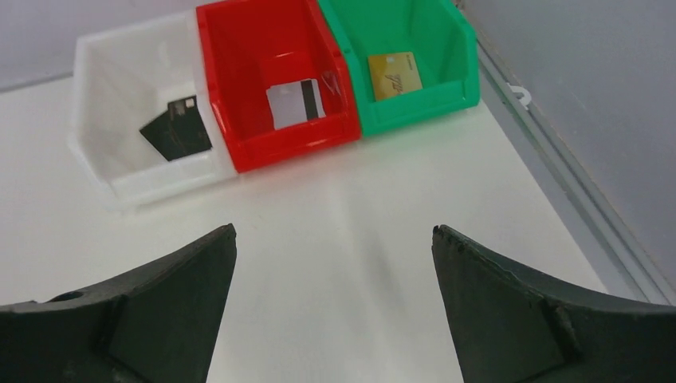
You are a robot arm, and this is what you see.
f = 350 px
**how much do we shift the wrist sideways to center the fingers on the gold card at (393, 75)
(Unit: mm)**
Right by 65 millimeters

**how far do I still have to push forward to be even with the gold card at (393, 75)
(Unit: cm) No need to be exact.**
Approx. 26 centimeters

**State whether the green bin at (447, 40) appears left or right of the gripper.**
Right

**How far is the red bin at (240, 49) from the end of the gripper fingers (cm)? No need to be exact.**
Approx. 32 centimeters

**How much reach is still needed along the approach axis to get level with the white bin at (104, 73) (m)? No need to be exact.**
Approx. 0.24 meters

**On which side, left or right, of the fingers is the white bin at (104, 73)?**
Left

